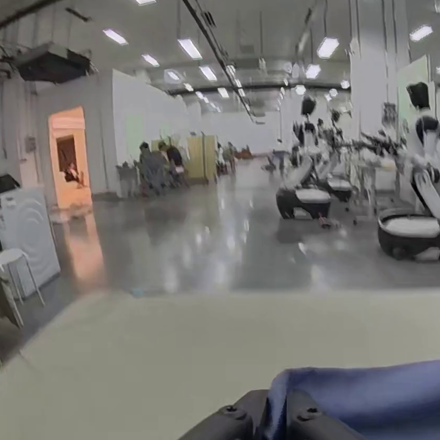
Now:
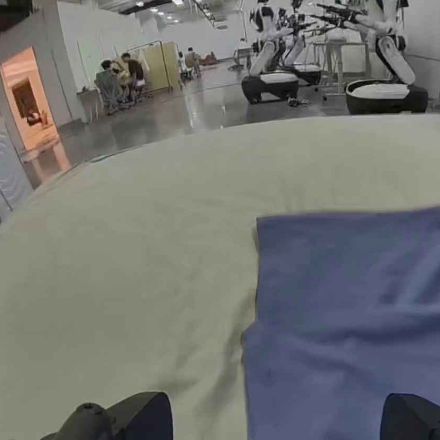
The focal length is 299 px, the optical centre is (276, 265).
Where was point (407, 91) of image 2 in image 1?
[439, 229]
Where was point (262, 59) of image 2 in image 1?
[299, 173]
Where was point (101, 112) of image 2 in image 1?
[137, 191]
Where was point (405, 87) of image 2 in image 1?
[436, 223]
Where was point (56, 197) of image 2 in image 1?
[93, 336]
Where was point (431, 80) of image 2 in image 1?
out of view
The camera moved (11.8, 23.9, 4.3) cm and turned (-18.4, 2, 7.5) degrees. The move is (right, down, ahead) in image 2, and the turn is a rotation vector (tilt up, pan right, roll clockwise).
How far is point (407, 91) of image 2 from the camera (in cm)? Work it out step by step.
Match in image 1: (439, 229)
Lens distortion: too large to triangulate
Depth by eye ≈ 210.5 cm
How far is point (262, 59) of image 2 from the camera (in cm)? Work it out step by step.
Match in image 1: (299, 173)
Lens distortion: too large to triangulate
Depth by eye ≈ 317.1 cm
